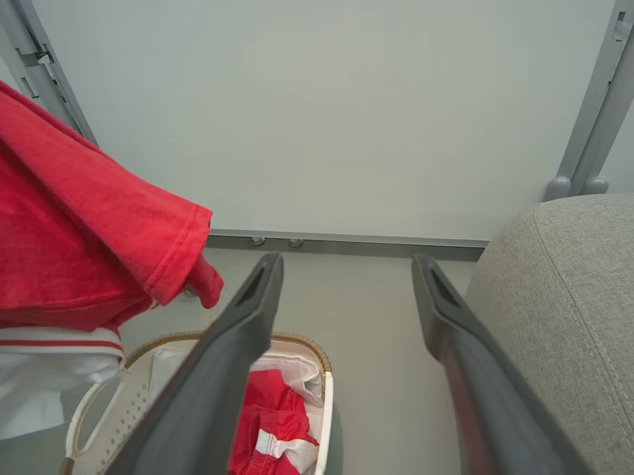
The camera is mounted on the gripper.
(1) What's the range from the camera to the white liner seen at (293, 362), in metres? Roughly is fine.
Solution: 0.47 metres
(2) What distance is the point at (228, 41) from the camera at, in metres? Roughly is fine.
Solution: 0.55 metres
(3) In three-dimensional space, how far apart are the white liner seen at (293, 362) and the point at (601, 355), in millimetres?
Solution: 362 millimetres
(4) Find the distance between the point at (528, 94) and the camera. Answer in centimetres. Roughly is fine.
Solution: 50 centimetres
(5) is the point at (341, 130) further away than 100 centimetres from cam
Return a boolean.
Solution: false
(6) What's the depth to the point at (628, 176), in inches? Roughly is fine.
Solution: 21 inches
